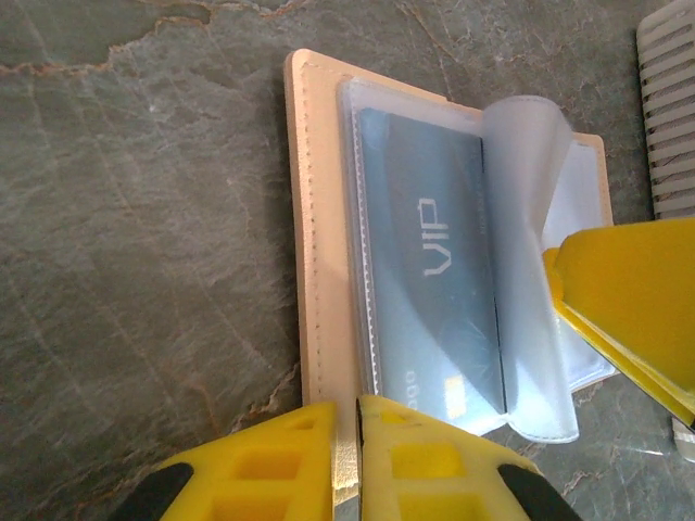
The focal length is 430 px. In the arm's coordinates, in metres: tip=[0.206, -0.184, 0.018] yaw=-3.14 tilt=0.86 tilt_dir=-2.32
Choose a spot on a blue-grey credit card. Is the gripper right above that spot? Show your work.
Blue-grey credit card: at (429, 294)
Where the gripper would land: (322, 412)
Error right in the image ≈ 0.025 m
Error up in the image ≈ 0.028 m
Image right, in the arm's axes = (cos(yaw), sin(yaw)) = (cos(-3.14), sin(-3.14)) = (-1.000, -0.002)
Image up, in the arm's axes = (-sin(yaw), cos(yaw)) = (0.002, -1.000)
Move = error right * image right + error up * image up = 0.025 * (-1.000, -0.002) + 0.028 * (0.002, -1.000) = (-0.025, -0.028) m
Target = tip + move = (0.206, -0.184) + (-0.025, -0.028) = (0.181, -0.212) m
Length of the move = sqrt((-0.025)^2 + (-0.028)^2) = 0.038 m
Lined up (within 0.02 m)? 0.038 >= 0.02, so no
